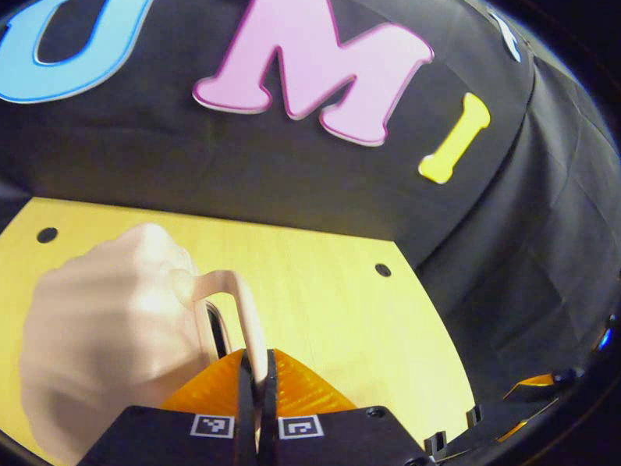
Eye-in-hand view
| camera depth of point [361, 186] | 55.3 centimetres |
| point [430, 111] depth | 42.6 centimetres |
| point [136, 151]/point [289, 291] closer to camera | point [136, 151] |
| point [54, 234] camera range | 30.1 centimetres |
